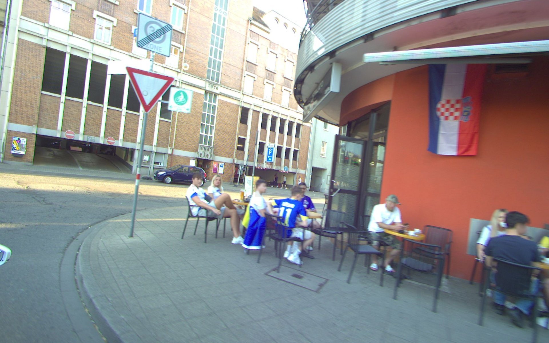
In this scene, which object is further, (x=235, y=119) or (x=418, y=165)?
(x=235, y=119)

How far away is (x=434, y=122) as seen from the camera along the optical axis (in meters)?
5.09

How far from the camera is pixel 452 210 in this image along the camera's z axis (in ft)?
16.5

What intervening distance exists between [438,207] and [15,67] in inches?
991

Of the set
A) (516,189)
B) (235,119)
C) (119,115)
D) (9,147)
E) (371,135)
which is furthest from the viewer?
(235,119)

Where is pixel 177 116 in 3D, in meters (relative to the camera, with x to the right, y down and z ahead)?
(-8.78, -5.37, 25.13)

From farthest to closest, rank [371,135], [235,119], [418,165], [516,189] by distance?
[235,119], [371,135], [418,165], [516,189]

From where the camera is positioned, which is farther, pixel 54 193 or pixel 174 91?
pixel 54 193

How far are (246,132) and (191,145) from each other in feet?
20.9

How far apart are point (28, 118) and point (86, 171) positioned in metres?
4.68

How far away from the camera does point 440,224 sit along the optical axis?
513 centimetres

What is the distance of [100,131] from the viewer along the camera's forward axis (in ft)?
71.5

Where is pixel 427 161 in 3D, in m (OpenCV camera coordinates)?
(2.89, -0.33, 5.36)

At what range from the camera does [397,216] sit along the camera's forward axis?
4.95 meters

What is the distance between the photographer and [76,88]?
30.3m

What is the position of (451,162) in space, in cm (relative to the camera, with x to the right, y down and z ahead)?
(315, -29, 507)

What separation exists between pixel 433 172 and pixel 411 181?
410 mm

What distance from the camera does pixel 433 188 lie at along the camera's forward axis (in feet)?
17.3

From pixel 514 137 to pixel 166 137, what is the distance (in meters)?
24.7

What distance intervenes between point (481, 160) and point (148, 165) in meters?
24.0

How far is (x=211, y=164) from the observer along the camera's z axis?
27.8 meters

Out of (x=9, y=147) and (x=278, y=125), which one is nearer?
(x=9, y=147)

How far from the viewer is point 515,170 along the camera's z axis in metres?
4.63
